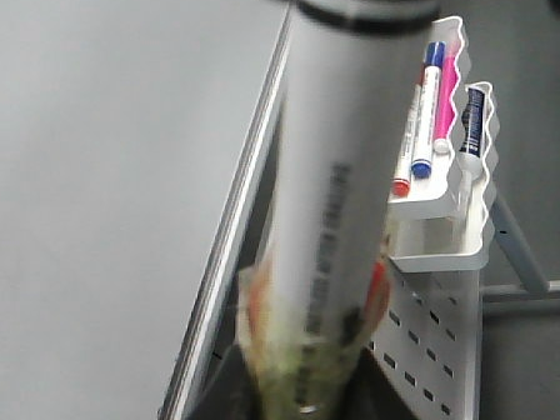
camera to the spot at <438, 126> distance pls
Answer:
50.8cm
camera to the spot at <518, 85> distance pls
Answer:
139.8cm
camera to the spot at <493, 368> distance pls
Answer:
105.9cm
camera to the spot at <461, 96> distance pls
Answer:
53.0cm
